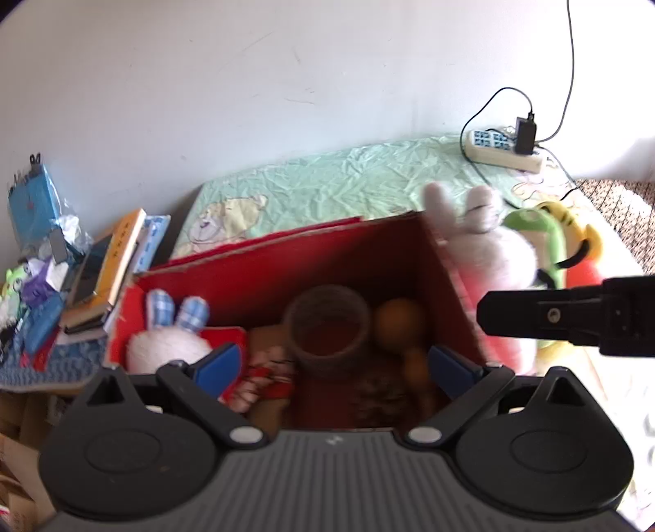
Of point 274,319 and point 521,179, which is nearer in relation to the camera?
point 274,319

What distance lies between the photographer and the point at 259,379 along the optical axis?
25.9 centimetres

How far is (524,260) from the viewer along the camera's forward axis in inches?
7.82

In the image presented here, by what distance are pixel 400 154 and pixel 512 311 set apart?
546mm

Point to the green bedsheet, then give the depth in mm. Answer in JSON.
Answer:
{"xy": [340, 192], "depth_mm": 510}

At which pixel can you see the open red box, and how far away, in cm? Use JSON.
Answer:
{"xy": [336, 262], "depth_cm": 27.9}

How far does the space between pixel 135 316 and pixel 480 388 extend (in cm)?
29.5

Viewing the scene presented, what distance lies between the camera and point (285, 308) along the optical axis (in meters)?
0.314

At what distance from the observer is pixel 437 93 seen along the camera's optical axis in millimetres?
534

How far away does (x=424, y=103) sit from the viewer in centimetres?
55.1

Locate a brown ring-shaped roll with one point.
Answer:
(328,327)

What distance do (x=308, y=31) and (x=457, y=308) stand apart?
0.532 meters

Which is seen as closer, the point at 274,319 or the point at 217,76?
the point at 274,319

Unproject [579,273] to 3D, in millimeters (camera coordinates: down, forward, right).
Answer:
(2, 239, 246)

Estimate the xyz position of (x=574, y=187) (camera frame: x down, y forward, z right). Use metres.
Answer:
(-0.163, 0.439, 0.457)

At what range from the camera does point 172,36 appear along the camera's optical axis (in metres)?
0.377

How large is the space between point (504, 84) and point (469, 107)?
11.1 centimetres

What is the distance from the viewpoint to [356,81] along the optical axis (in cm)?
51.0

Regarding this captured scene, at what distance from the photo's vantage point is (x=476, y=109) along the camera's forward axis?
1.835ft

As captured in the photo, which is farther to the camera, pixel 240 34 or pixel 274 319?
pixel 240 34
